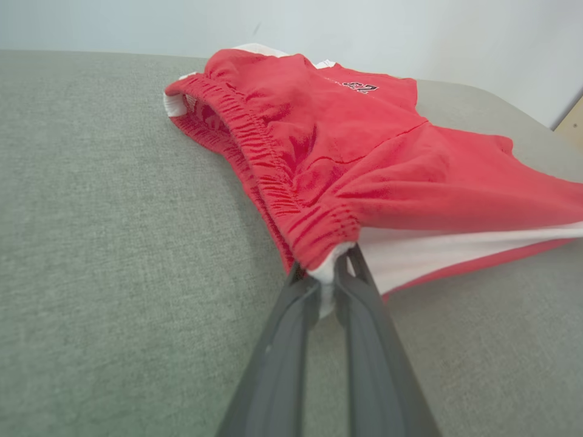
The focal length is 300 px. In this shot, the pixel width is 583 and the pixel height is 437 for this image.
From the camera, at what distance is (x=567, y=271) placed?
0.210 metres

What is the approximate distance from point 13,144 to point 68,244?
3.52 inches

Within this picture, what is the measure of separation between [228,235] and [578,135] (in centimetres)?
144.7

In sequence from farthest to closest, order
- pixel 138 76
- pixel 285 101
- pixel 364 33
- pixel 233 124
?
pixel 364 33
pixel 138 76
pixel 285 101
pixel 233 124

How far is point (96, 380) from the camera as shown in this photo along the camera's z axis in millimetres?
114

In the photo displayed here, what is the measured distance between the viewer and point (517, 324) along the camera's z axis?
0.551 ft

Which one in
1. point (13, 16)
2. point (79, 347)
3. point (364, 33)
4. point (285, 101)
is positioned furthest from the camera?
point (364, 33)

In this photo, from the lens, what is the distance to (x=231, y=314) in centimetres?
13.8

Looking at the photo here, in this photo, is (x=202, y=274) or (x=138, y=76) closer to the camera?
(x=202, y=274)

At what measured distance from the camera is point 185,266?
0.491ft

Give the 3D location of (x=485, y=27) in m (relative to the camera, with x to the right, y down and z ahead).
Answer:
(0.474, -0.472, 0.675)

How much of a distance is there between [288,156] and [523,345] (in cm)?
18.6

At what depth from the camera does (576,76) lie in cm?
93.6

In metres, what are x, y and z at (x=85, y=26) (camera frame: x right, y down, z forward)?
(-0.287, -0.270, 0.441)

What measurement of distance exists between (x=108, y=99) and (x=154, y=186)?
108 millimetres

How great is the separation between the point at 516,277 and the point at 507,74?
0.910m

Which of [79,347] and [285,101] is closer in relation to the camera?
[79,347]

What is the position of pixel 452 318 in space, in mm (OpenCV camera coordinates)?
(94, 59, 160)

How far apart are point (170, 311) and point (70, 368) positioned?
0.039m

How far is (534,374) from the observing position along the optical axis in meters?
0.149

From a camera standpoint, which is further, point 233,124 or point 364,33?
point 364,33

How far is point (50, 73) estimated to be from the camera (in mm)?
256

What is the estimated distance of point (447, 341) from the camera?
0.151 meters
